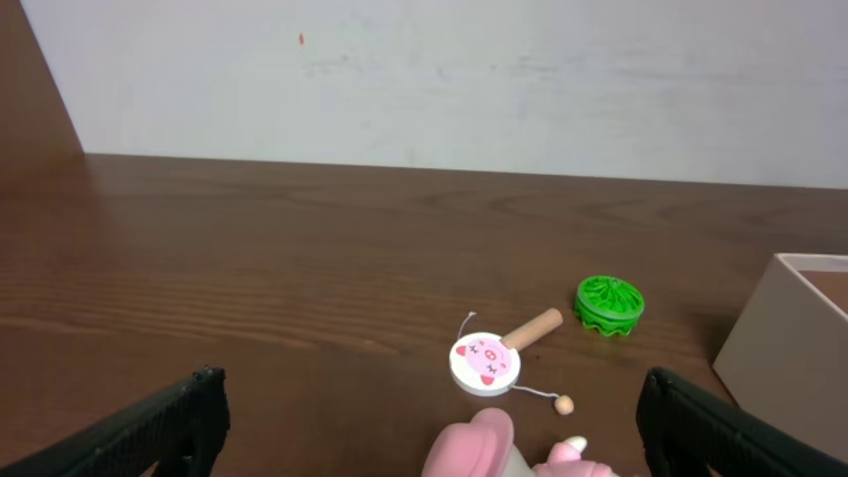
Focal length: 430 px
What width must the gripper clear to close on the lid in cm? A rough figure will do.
5
